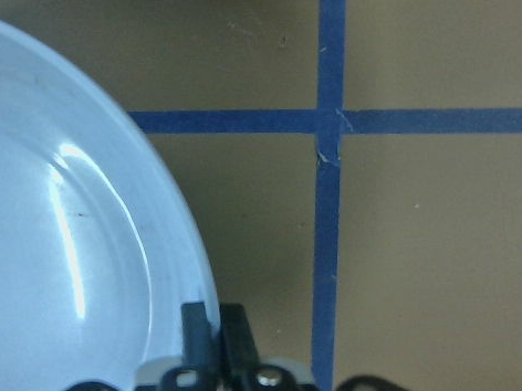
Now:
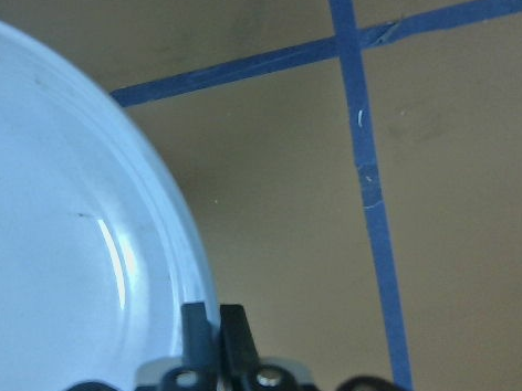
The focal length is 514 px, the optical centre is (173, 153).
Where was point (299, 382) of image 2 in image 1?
on the gripper
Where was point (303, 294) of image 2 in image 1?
out of view
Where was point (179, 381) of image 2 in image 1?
on the gripper
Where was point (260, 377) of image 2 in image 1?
on the gripper
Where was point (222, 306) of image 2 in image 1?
on the gripper
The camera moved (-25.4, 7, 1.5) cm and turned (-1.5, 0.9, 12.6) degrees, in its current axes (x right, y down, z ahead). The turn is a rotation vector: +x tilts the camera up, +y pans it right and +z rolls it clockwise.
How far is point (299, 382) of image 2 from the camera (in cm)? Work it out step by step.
In image 1: it moves with the camera, so can't triangulate
Depth by eye ≈ 11.3 cm
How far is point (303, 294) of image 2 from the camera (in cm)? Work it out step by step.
In image 1: out of view, so can't triangulate
Depth by eye ≈ 27.9 cm
